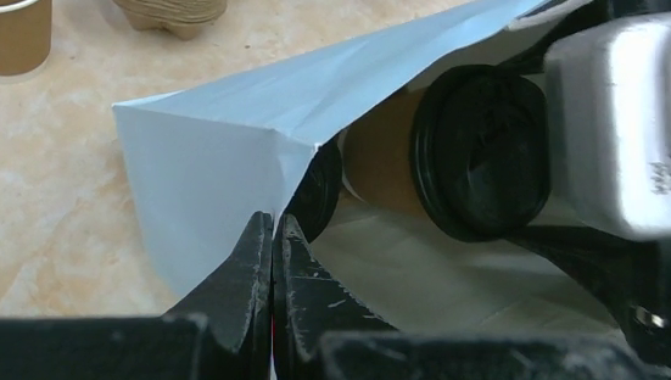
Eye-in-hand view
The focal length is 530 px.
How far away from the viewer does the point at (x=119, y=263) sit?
Around 14.2 in
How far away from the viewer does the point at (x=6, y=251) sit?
Around 13.2 in
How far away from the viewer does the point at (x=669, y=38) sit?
Around 4.0 in
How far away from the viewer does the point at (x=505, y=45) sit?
Around 9.5 in
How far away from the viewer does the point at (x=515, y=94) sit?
Around 10.2 in
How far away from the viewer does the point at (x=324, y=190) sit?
Around 11.9 in
